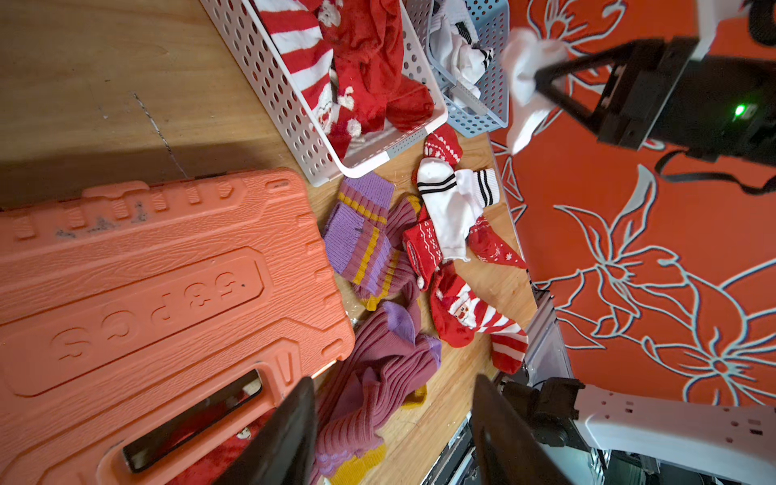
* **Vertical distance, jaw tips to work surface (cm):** 22.9
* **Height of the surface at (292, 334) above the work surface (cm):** 5.8
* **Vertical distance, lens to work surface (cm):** 30.8
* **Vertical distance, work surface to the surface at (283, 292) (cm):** 5.7
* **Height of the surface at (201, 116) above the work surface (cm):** 0.0
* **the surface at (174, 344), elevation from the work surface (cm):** 5.7
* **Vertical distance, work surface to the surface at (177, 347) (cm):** 5.7
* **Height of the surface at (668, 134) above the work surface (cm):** 28.9
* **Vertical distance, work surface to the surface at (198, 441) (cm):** 3.8
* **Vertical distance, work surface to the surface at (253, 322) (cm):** 5.7
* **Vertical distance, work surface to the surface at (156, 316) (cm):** 5.7
